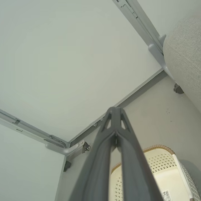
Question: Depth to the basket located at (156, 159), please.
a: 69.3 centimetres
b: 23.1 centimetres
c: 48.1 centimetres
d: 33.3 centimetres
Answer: c

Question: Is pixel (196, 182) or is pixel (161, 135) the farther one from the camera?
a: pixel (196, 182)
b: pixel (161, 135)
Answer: b

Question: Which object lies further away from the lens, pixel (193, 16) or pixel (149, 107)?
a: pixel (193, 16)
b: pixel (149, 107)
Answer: b

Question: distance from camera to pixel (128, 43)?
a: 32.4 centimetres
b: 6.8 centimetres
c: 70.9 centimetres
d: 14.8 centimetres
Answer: c

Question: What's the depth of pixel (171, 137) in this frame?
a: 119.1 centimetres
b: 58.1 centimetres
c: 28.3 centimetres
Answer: b

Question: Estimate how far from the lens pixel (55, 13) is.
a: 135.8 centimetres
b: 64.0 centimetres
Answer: b

